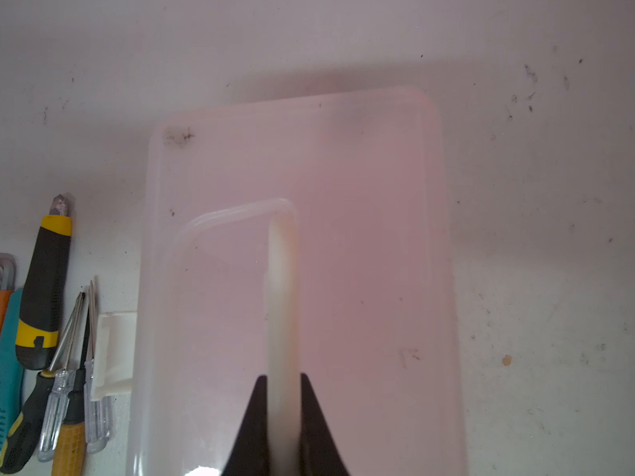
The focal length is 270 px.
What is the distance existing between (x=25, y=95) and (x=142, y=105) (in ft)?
0.55

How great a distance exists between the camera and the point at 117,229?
0.814ft

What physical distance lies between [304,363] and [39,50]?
463mm

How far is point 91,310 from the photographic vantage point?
23.5 centimetres

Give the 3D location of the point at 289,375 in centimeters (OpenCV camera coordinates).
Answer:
(-0.8, 3.5, 7.2)

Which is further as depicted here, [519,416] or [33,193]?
[33,193]

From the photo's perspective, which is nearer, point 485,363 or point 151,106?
point 485,363

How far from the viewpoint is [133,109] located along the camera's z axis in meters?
0.27

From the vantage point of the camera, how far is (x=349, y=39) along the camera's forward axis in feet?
0.89

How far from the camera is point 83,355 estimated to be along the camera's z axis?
0.23 meters

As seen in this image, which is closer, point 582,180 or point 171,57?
point 582,180

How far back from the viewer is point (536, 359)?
22.8 centimetres

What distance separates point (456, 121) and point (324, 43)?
0.14 meters

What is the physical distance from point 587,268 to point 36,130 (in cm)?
55.2

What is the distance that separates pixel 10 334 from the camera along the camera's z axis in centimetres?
22.6

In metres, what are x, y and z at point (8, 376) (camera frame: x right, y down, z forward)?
(-0.303, 0.128, 0.218)

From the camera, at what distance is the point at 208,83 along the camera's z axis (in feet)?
0.88

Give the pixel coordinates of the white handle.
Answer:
(283,288)
